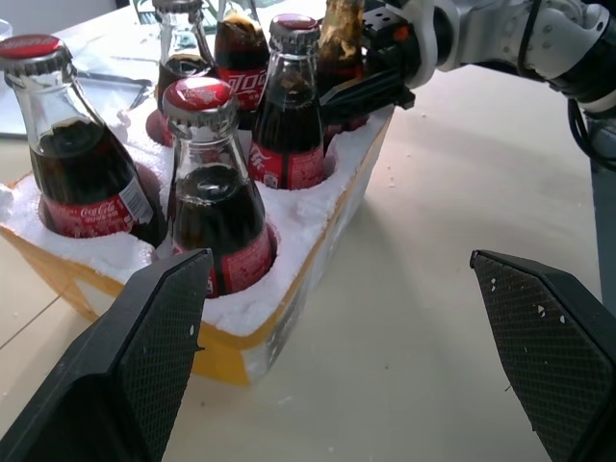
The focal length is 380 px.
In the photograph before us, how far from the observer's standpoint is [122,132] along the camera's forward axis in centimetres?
25.1

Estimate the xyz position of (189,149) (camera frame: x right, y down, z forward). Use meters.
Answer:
(-0.048, -0.034, 0.154)

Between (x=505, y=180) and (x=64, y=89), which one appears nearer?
(x=64, y=89)

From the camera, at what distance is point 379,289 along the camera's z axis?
300mm

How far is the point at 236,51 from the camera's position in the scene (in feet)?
0.949

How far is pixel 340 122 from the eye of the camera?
26.5cm

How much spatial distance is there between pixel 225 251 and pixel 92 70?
423 mm

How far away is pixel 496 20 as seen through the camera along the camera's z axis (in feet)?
0.922

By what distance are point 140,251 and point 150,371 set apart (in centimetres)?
14.4

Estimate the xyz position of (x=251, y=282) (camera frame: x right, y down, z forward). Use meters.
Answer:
(-0.029, 0.025, 0.196)

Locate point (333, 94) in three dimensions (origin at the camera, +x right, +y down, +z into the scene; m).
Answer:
(0.017, -0.093, 0.253)

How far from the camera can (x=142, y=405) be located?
0.063 meters

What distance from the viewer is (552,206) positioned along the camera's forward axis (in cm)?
39.3

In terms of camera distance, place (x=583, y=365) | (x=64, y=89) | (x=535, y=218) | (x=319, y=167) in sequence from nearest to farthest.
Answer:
(x=583, y=365), (x=64, y=89), (x=319, y=167), (x=535, y=218)

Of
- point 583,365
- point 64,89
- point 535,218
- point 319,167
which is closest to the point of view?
point 583,365

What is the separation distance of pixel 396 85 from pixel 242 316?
190mm

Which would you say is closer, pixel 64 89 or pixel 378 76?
pixel 64 89

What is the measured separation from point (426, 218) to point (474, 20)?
0.547 feet

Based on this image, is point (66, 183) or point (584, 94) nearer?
point (66, 183)

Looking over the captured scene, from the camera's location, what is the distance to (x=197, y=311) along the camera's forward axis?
0.301 feet

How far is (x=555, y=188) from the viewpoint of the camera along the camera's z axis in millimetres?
415

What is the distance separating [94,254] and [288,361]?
0.448 feet

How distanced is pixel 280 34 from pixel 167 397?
0.616 ft
